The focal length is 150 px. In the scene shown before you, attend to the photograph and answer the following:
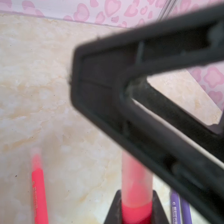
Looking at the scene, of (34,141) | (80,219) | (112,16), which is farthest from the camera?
(112,16)

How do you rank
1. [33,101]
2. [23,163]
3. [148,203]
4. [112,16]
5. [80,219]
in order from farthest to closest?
[112,16], [33,101], [23,163], [80,219], [148,203]

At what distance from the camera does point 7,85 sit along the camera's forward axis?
32.9cm

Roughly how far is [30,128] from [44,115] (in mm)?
35

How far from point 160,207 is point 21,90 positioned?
0.340m

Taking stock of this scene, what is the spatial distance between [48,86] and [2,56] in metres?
0.112

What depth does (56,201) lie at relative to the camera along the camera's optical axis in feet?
0.808

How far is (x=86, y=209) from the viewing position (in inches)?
9.88

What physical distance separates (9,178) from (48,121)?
0.103 metres

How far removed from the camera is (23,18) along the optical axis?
458 millimetres

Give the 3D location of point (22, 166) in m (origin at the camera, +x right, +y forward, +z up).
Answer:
(-0.135, 0.260, -0.078)

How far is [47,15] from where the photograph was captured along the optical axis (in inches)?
20.66

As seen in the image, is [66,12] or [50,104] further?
[66,12]

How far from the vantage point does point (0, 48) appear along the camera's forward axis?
0.374 m

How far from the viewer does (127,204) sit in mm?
70

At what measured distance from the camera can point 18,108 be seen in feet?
1.019

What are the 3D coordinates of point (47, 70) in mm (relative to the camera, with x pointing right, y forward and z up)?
(-146, 383, 91)

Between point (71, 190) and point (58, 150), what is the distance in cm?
6.9

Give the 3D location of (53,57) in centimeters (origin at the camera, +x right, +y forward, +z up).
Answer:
(-14.4, 41.3, 13.0)

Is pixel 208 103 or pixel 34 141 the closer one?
pixel 34 141

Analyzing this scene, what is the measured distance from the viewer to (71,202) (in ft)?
0.821

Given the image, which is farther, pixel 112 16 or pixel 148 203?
pixel 112 16

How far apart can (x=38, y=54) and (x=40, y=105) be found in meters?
0.143
